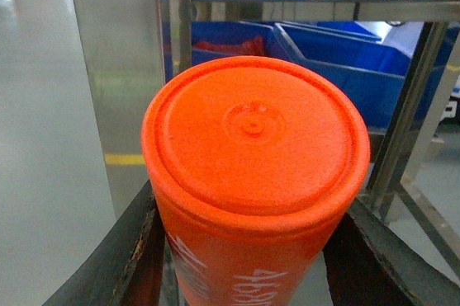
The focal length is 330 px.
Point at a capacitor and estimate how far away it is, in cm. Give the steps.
Pixel: (255, 157)
Opposite edges: (150, 181), (363, 181)
Size in the image = 363 − 150 = 213 px
True size ≈ 4.0 cm
Depth = focal length × true size / size in the image = 330 × 4.0 / 213 = 6.2 cm
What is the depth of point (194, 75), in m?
0.076
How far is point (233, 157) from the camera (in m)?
0.064
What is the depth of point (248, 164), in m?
0.063
